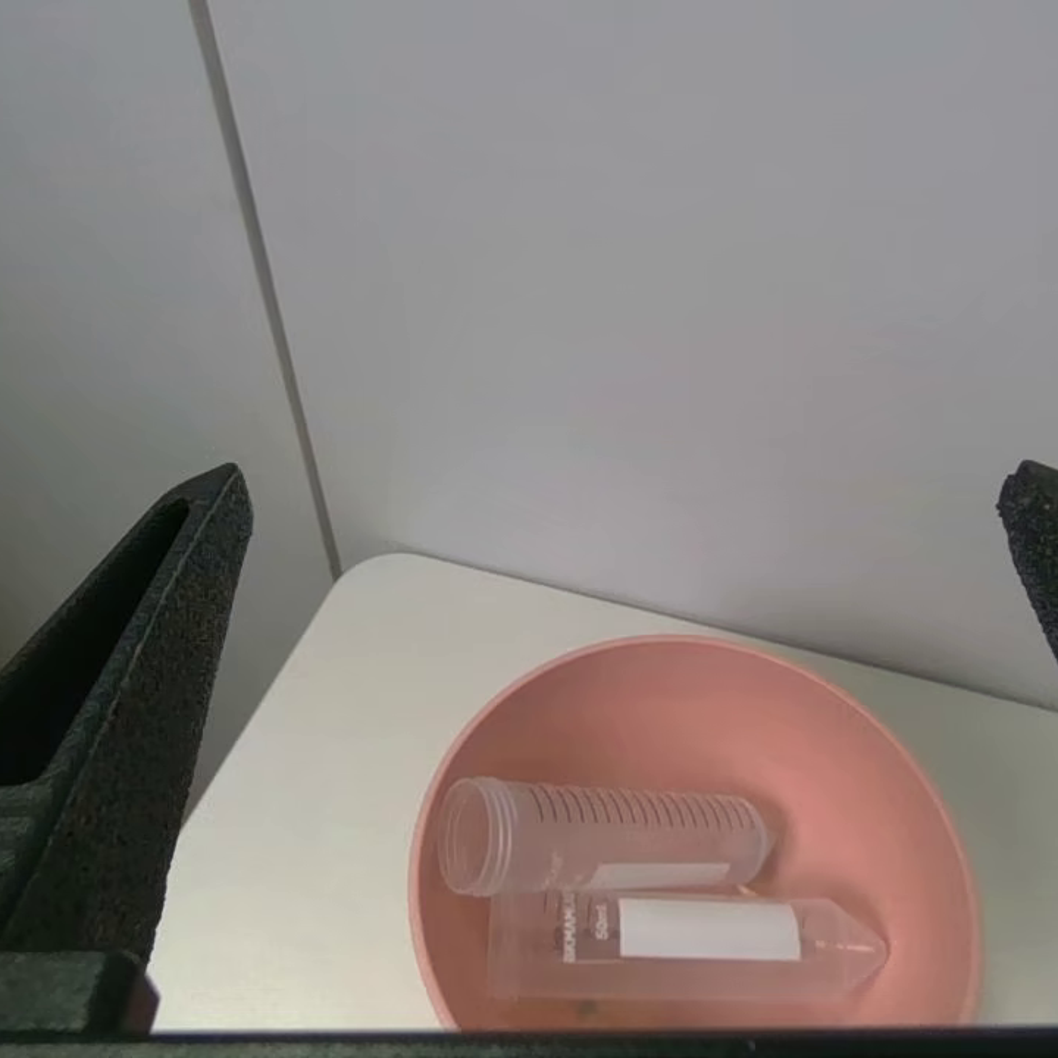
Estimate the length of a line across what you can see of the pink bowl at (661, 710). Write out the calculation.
Physical size ≈ 14.7 cm
Edges: (415, 836), (951, 828)
Apparent size = √((951 − 415)² + (836 − 828)²) = 536 px
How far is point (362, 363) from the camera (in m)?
0.349
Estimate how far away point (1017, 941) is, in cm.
31.8
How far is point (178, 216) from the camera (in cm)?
32.1
